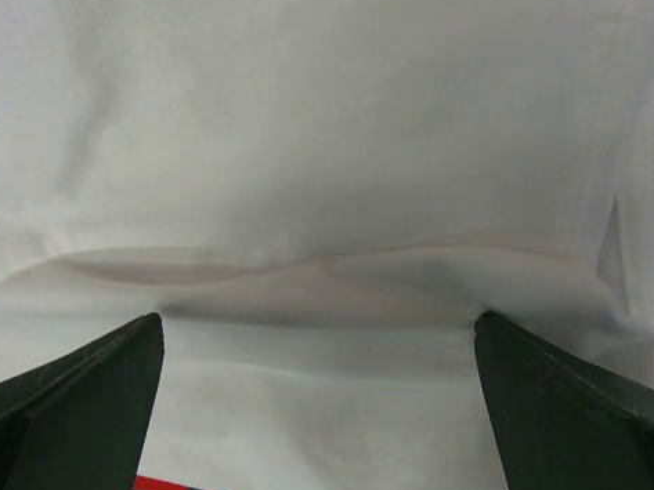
| camera depth of point (29, 198) | 0.177 metres |
| viewer distance to point (109, 389) | 0.111 metres |
| distance between point (422, 185) and point (29, 198) | 0.127 metres |
| viewer distance to point (65, 460) | 0.092 metres |
| point (33, 351) z-depth | 0.204 metres |
